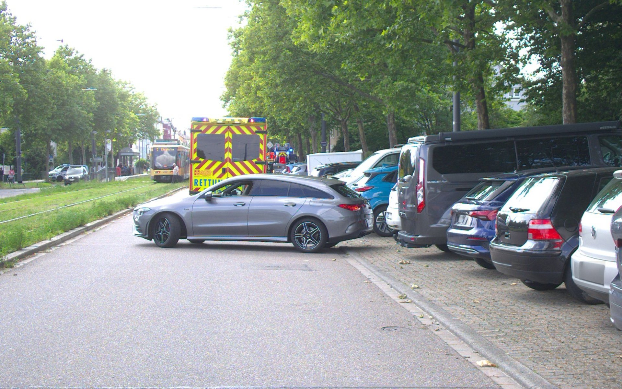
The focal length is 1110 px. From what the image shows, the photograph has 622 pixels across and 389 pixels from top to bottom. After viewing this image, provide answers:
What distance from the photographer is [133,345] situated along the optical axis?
9607mm

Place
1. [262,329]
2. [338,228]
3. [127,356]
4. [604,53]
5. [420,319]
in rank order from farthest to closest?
[604,53], [338,228], [420,319], [262,329], [127,356]

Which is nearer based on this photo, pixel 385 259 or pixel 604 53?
pixel 385 259

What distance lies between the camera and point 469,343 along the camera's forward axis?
394 inches

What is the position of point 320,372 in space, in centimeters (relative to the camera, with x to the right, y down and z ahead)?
(9, 138, 847)

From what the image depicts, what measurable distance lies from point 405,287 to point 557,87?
27653mm

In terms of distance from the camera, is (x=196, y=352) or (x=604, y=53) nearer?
(x=196, y=352)

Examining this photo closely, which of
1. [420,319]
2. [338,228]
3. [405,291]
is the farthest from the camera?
[338,228]

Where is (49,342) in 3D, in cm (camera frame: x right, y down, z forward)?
(-226, 131, 965)

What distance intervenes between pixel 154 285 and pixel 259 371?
6.16 meters

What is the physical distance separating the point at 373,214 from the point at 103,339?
1111 centimetres

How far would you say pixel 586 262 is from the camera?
1004 centimetres

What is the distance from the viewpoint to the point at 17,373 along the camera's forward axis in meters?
8.25

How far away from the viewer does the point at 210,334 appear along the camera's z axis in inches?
409

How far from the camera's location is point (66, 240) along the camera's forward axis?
2143cm

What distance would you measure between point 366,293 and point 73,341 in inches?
194

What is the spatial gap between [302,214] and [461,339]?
33.9ft

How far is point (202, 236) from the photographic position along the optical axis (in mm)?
20932

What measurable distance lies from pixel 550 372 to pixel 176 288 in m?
6.66

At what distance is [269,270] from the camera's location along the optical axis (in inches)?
657

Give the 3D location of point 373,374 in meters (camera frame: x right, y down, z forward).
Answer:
(0.49, 1.39, 8.46)

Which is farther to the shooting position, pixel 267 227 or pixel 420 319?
pixel 267 227

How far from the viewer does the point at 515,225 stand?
1236 centimetres
